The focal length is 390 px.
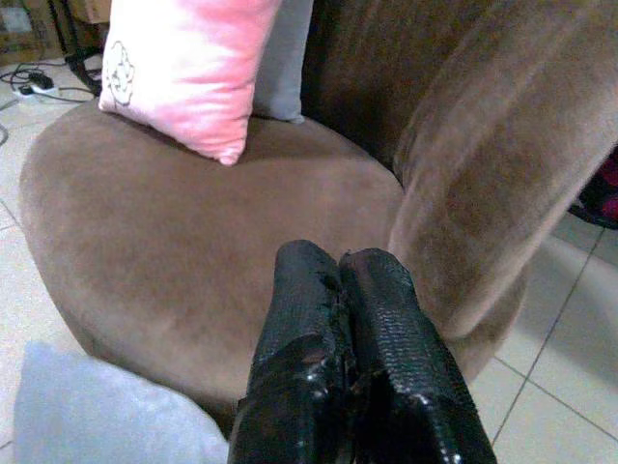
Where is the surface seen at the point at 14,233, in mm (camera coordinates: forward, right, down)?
(974, -736, 12)

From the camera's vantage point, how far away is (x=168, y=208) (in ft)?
1.528

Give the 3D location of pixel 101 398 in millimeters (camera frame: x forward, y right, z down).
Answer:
(339, -181, 148)

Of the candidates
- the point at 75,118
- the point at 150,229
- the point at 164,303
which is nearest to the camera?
the point at 164,303

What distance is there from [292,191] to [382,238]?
0.135 metres

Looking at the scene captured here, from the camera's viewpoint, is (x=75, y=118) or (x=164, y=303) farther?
(x=75, y=118)

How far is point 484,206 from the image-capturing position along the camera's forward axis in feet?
1.035

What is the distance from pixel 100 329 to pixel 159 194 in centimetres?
17.1

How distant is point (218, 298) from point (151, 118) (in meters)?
0.300

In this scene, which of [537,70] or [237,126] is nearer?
[537,70]

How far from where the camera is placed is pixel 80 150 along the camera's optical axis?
550 mm

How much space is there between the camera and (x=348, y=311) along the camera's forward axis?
7.2cm

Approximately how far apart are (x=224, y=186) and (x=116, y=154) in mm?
166

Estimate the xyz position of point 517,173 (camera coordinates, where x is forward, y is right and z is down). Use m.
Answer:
(0.302, 0.160, -0.043)

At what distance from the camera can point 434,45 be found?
1.766 feet

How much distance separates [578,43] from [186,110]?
0.430m

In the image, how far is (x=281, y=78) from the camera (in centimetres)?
65.9

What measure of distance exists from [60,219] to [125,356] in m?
0.194

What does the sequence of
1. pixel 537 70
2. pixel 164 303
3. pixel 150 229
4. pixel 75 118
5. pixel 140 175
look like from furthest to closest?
pixel 75 118, pixel 140 175, pixel 150 229, pixel 164 303, pixel 537 70

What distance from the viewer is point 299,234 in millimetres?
464

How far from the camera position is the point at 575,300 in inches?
37.49

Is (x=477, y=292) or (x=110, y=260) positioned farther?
(x=110, y=260)

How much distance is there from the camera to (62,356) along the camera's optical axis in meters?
0.380
